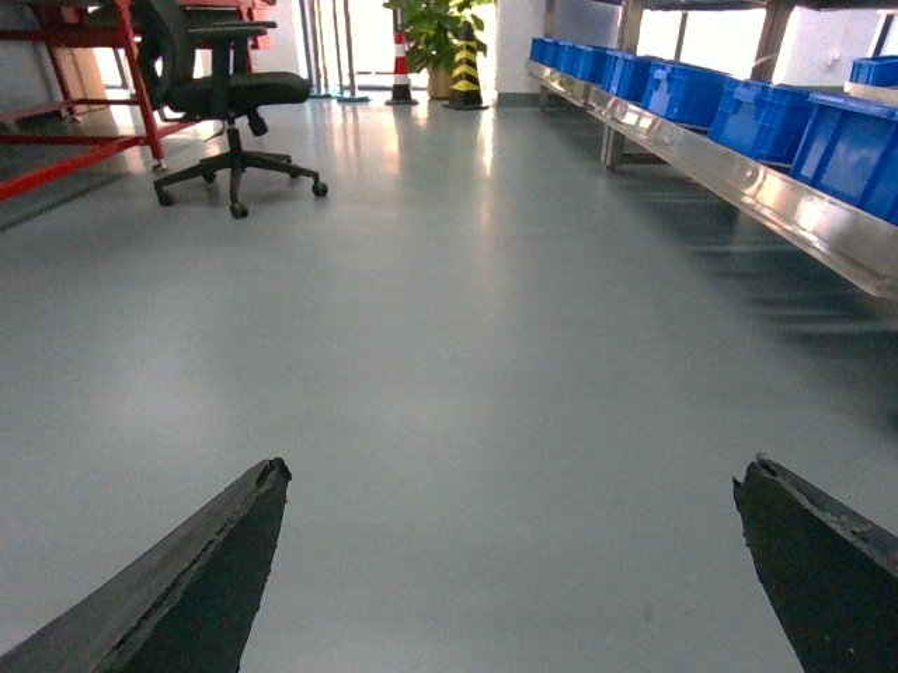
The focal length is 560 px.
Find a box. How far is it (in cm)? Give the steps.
Location: (846, 157)
Opposite edges: (843, 200), (869, 101)
Size in pixels = sqrt((869 - 843)^2 + (200 - 101)^2) = 102 px
Real size: about 16.7 cm
Depth = focal length * real size / size in pixels = 560 * 16.7 / 102 = 91.7 cm
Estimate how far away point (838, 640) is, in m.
0.077
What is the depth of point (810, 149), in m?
1.080
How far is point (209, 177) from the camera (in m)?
2.499
